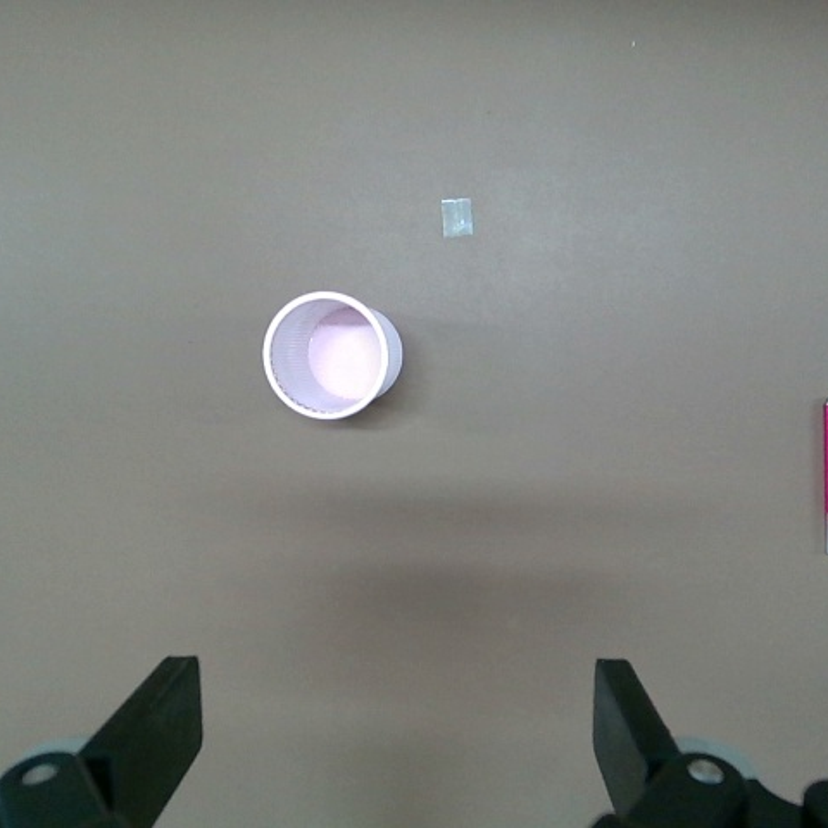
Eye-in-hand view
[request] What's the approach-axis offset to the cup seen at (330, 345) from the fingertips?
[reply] 0.386 m more.
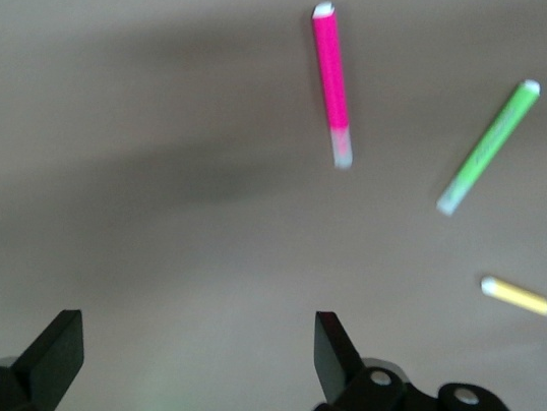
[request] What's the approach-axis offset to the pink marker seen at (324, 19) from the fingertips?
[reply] 0.127 m more.
